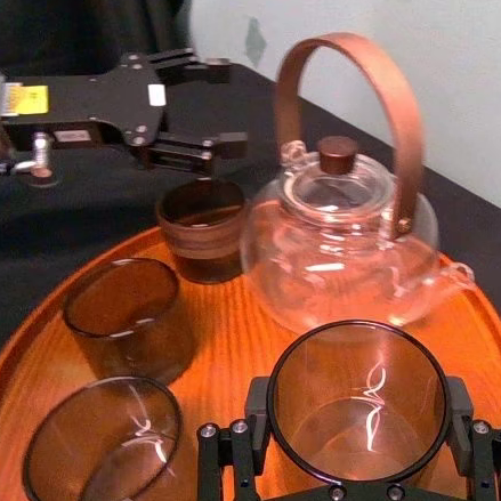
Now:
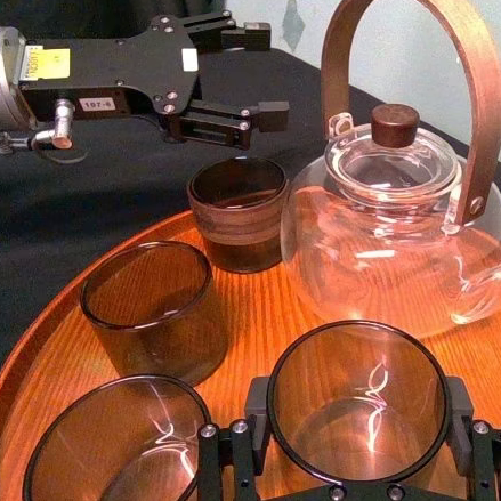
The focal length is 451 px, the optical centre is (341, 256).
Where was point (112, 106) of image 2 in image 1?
[86, 137]
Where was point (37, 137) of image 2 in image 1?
[17, 167]
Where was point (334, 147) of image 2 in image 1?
[288, 171]
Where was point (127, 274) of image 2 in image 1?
[102, 288]
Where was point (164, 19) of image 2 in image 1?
[133, 57]
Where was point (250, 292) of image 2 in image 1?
[215, 301]
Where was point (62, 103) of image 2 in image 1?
[40, 135]
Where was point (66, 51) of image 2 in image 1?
[43, 88]
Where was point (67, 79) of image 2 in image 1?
[45, 114]
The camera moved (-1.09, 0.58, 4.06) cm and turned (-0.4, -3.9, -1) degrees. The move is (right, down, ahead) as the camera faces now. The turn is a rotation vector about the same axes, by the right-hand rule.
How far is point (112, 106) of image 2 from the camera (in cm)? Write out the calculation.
Match in image 1: (86, 137)
Lens distortion: small
Corrected for the turn = (86, 137) rotated by (0.4, 3.9, 1) degrees = (127, 134)
Parallax in y = 134 - 106 = 28 px
Pixels from centre = 134 - 256 = -122 px
Depth = (focal length * move down - pixels from centre * move ahead) / parallax = (451 * 0.58 - (-122) * 4.06) / 28 = (261.58 - (-495.32)) / 28 = 756.9 / 28 = 27.0 cm
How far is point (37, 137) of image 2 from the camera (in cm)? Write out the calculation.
Match in image 1: (17, 167)
Lens distortion: small
Corrected for the turn = (17, 167) rotated by (0.4, 3.9, 1) degrees = (63, 163)
Parallax in x = 63 - 37 = 26 px
Pixels from centre = 63 - 341 = -278 px
Depth = (focal length * move right - pixels from centre * move ahead) / parallax = (451 * (-1.09) - (-278) * 4.06) / 26 = (-491.59 - (-1128.68)) / 26 = 637.09 / 26 = 24.5 cm
